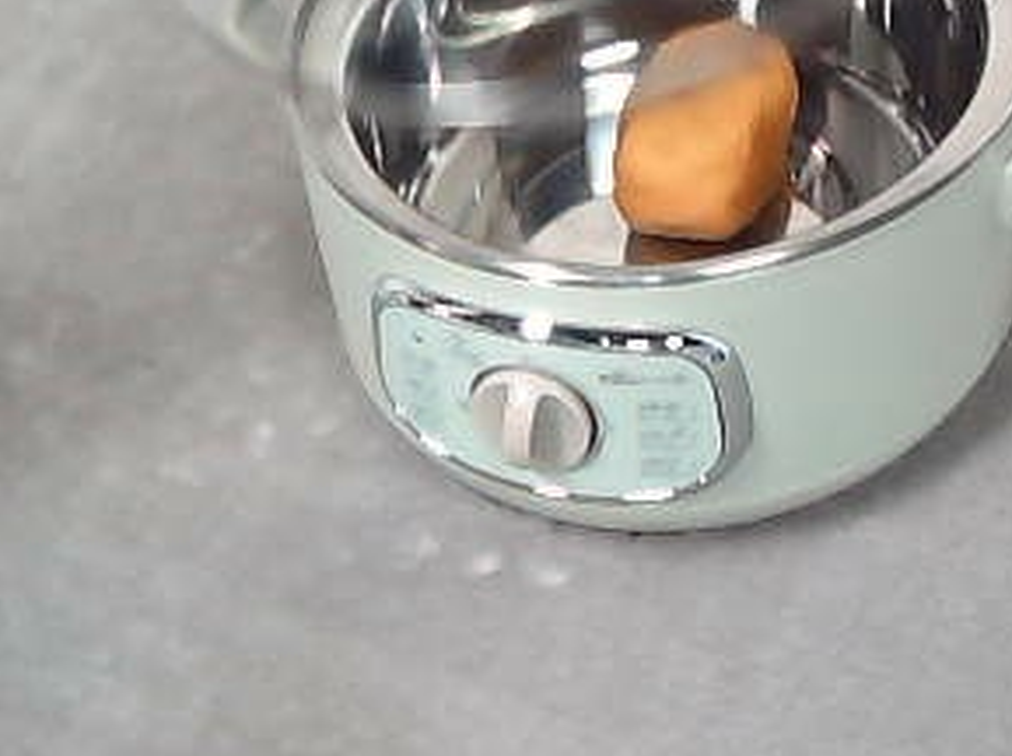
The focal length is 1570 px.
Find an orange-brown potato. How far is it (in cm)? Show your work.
Location: (709, 127)
Edges: (614, 133), (793, 146)
Span in the image = √((793 - 614)² + (146 - 133)²) = 179 px
Actual span ≈ 6.0 cm
Depth = focal length · actual span / span in the image = 1570 · 6.0 / 179 = 52.6 cm
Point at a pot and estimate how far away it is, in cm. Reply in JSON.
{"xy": [684, 323], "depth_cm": 43.8}
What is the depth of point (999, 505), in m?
0.531
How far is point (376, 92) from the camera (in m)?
0.536
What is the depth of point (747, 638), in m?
0.517
